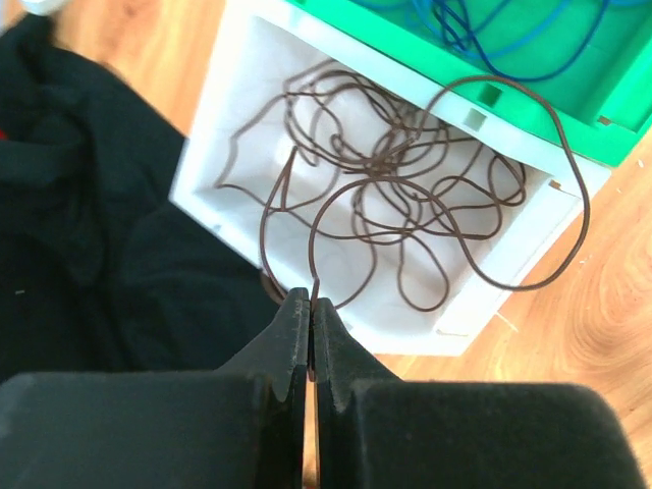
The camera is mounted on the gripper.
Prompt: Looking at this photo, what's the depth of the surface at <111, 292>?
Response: ~38.2cm.

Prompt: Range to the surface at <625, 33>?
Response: ~19.7cm.

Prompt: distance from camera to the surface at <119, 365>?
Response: ~35.2cm.

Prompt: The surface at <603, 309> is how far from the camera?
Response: ~23.5cm.

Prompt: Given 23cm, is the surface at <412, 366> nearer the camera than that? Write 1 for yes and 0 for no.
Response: 0

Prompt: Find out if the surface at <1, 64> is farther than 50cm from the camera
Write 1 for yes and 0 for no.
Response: 0

